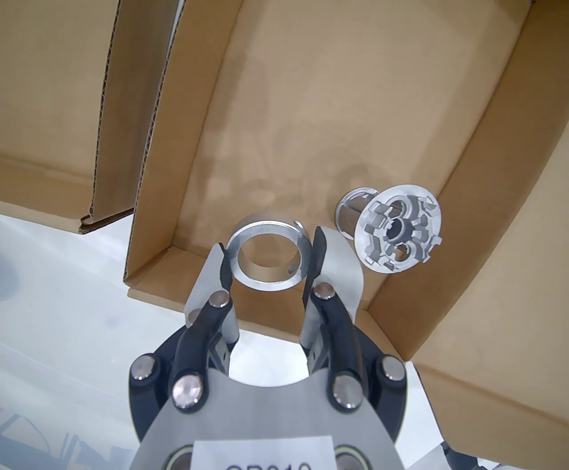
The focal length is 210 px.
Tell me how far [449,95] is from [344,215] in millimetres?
127

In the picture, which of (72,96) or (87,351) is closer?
(72,96)

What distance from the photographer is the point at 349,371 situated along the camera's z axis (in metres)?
0.062

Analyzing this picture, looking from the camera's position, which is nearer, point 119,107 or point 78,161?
point 119,107

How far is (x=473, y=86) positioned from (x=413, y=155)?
0.072 m

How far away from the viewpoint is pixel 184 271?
0.522 feet

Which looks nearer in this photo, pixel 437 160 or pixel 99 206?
pixel 99 206

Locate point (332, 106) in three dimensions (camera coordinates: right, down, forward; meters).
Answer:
(0.039, -0.095, 0.161)

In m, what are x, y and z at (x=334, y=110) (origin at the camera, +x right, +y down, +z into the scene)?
(0.041, -0.092, 0.162)

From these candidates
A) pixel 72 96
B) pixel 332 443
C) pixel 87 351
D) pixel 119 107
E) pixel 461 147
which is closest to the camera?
pixel 332 443

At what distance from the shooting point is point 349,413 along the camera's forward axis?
53mm

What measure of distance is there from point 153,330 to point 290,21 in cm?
29.3

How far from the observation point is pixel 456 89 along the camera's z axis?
15.9 centimetres

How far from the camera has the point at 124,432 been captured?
26.9 centimetres

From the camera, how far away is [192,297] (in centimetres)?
9.1

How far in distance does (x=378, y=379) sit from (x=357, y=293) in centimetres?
3.3

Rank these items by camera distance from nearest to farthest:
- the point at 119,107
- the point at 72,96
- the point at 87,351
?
the point at 119,107, the point at 72,96, the point at 87,351

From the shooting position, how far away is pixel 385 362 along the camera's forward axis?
69 millimetres

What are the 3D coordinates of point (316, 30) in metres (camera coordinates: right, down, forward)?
(0.025, -0.138, 0.140)

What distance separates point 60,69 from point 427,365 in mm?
350

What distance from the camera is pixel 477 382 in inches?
6.51

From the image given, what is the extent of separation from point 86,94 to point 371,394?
23.1 cm

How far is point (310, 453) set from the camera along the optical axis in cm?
4.5
